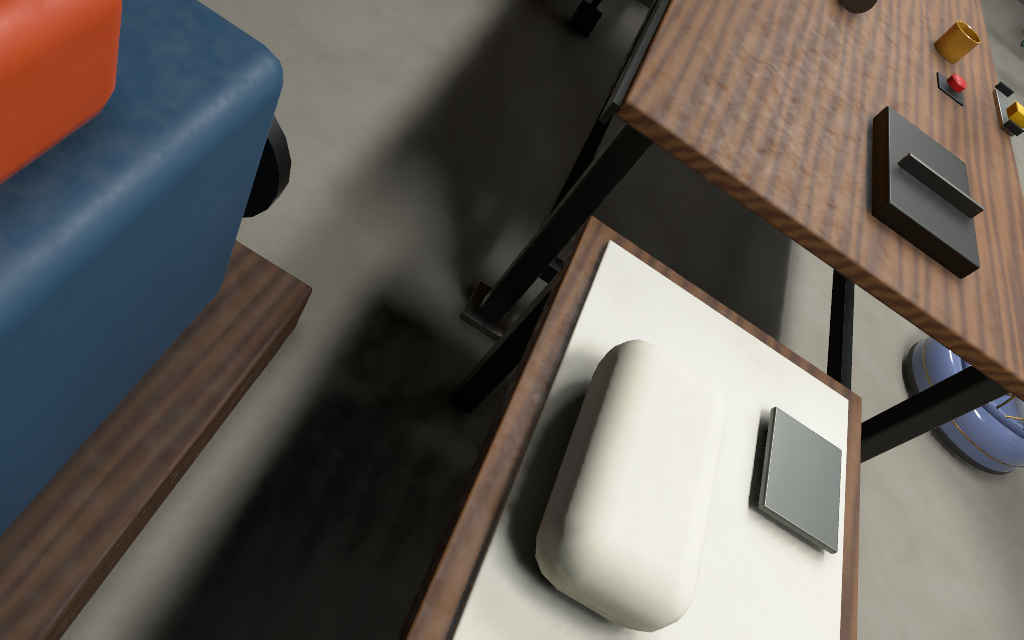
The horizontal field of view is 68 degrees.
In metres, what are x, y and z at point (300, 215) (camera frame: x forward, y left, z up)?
(2.023, 0.565, 0.279)

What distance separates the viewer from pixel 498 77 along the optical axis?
108.58 inches

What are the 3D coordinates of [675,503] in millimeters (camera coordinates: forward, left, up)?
(1011, -218, -245)

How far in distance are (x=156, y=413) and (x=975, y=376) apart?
1.744m

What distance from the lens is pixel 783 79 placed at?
1787mm

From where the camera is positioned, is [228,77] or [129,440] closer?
[228,77]

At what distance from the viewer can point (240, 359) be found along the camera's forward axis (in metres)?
1.536

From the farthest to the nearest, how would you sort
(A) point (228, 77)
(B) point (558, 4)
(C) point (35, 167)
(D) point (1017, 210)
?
(B) point (558, 4) > (D) point (1017, 210) > (A) point (228, 77) > (C) point (35, 167)

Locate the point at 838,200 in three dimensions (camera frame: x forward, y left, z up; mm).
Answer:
(1597, -688, 252)

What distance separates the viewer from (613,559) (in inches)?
36.68

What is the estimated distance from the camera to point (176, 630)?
1397mm

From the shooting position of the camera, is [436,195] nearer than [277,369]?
No

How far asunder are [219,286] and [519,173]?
1.257 meters

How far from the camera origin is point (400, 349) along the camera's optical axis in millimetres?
1946

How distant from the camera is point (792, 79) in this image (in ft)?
5.941

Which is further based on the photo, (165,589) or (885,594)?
(885,594)

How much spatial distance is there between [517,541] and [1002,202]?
174.0cm

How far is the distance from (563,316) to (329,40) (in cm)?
158.7

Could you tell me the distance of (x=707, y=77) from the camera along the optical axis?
1.616 m

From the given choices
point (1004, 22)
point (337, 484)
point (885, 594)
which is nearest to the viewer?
point (337, 484)

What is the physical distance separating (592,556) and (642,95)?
904mm

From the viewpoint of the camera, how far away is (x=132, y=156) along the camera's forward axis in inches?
35.59

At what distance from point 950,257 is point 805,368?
42.1cm
